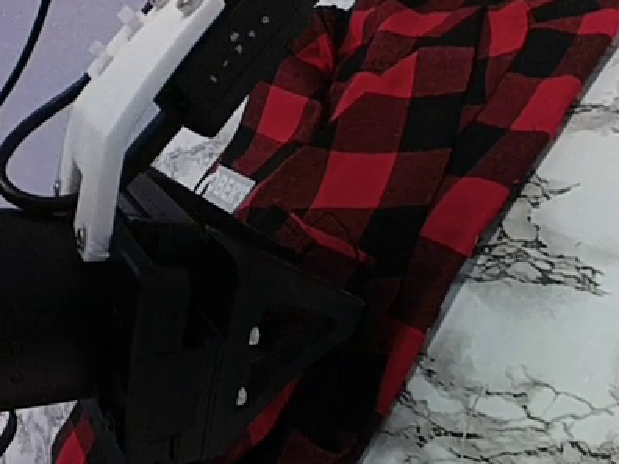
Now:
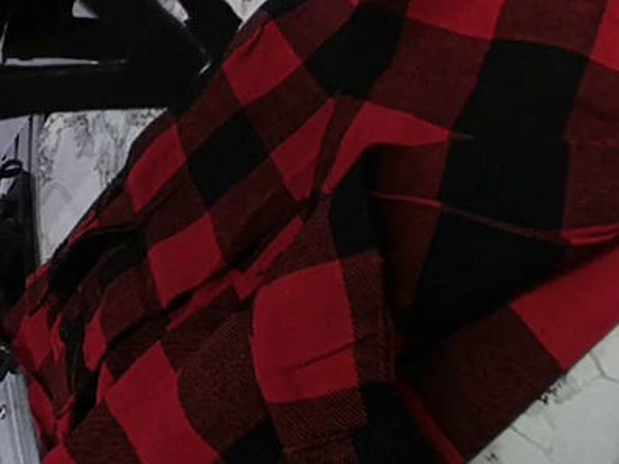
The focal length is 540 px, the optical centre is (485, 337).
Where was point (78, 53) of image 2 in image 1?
out of view
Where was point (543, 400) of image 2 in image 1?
out of view
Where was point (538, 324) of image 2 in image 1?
out of view
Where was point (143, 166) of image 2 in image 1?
out of view
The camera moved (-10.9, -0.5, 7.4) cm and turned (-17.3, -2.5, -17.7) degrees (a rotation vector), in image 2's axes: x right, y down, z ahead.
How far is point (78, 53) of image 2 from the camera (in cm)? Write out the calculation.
In image 1: out of view, so can't triangulate
Depth ≈ 11.6 cm
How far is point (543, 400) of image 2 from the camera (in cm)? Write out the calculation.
In image 1: out of view, so can't triangulate
Depth ≈ 15.6 cm
